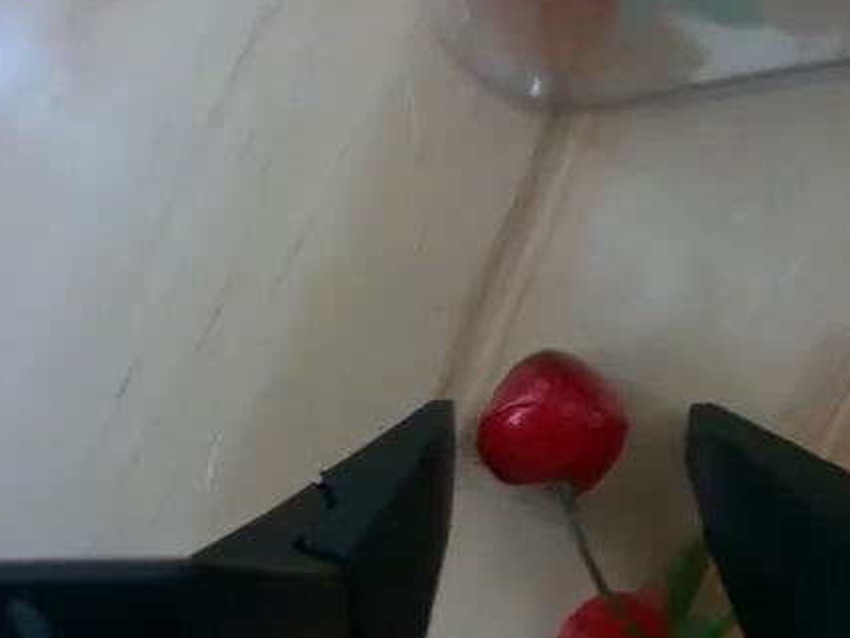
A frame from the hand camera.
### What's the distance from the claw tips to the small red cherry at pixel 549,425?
1.6 cm

